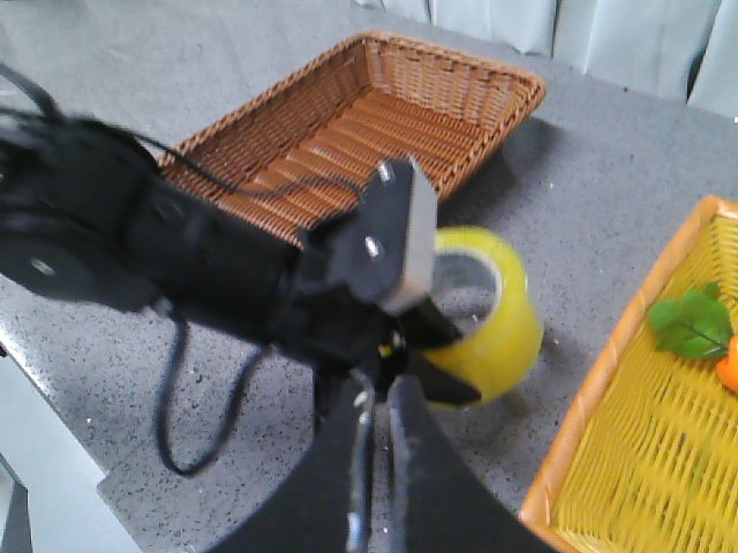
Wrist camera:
Operator: Where along the depth axis is the spot at pixel (218, 80), counting from the camera? Measure in cm. A rough figure will do.
Robot: 73 cm.
Operator: Looking at this photo, what's the depth of the spot at pixel (245, 339)? Measure in cm. A rough figure will do.
Robot: 26 cm.
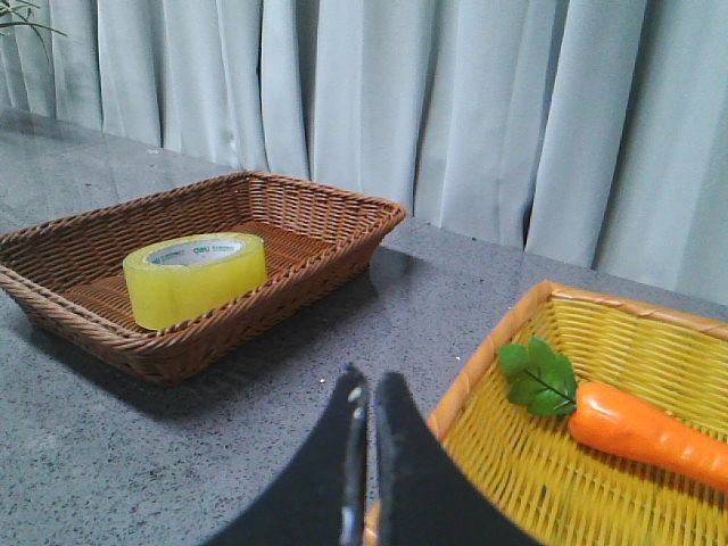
Operator: Where along the depth axis is the spot at pixel (81, 451), counting from the camera? Measure in cm. A rough figure will do.
Robot: 35 cm.
Operator: Looking at this photo, what's the depth of the spot at pixel (653, 162)? Measure in cm. A rough figure will do.
Robot: 58 cm.
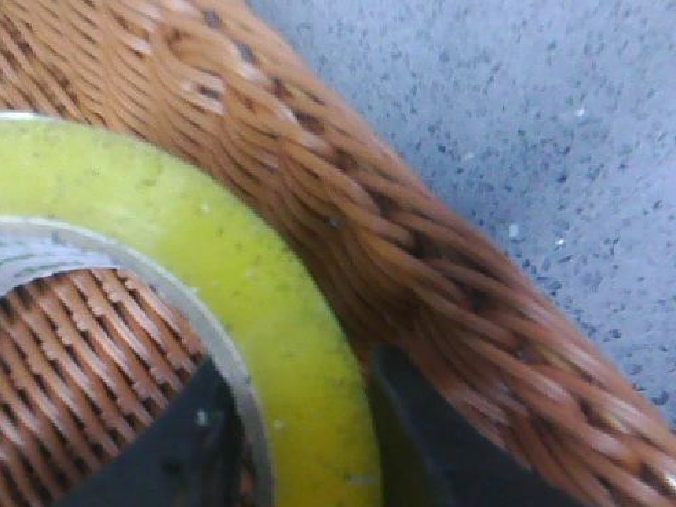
Operator: Where along the depth axis is the spot at pixel (577, 356), counting from the camera? Measure in cm. A rough figure will do.
Robot: 11 cm.
Operator: Looking at this photo, what's the depth of the spot at pixel (505, 383)? Measure in cm. A rough figure will do.
Robot: 12 cm.
